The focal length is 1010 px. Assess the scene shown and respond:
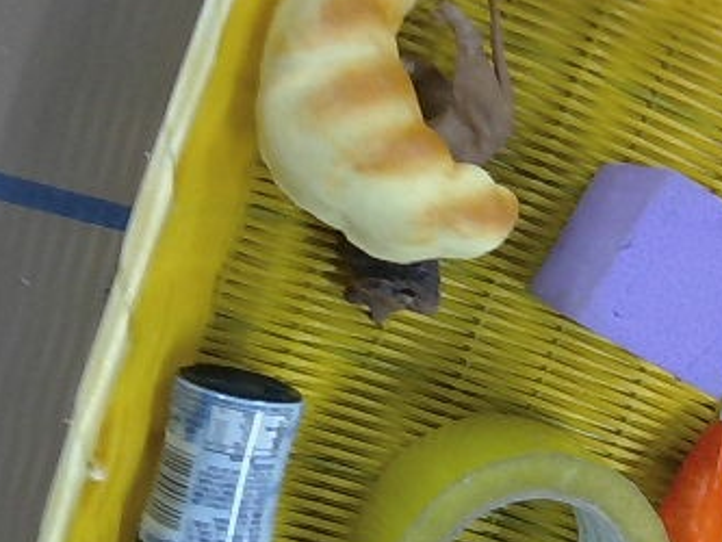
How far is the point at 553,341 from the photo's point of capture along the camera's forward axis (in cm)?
41.5

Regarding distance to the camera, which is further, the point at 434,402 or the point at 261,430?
the point at 434,402

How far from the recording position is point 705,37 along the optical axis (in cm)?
39.9

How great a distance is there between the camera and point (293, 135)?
0.313m

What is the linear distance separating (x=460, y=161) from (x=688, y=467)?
0.170 metres

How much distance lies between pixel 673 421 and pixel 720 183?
100 mm

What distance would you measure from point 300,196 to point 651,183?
0.402ft

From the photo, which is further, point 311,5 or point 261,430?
point 261,430

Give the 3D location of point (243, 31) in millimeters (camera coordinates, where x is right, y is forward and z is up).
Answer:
(-36, 313, 74)

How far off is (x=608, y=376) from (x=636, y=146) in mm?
94

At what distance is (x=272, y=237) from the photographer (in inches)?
15.07

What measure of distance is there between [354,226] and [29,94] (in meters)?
0.133

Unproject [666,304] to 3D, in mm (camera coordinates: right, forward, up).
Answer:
(104, 352, -12)

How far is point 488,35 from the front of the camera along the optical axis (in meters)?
0.379

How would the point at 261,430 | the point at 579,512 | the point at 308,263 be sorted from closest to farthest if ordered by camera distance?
the point at 261,430 < the point at 308,263 < the point at 579,512

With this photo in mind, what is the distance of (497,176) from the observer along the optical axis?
0.394 meters

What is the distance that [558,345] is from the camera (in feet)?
1.360

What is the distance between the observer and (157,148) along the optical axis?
0.299m

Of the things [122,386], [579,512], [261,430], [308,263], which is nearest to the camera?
[122,386]

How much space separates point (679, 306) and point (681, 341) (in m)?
0.012

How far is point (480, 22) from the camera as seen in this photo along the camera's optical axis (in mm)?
381

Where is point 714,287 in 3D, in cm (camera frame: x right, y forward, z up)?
(12.1, 35.4, -0.6)

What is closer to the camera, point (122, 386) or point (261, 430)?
point (122, 386)
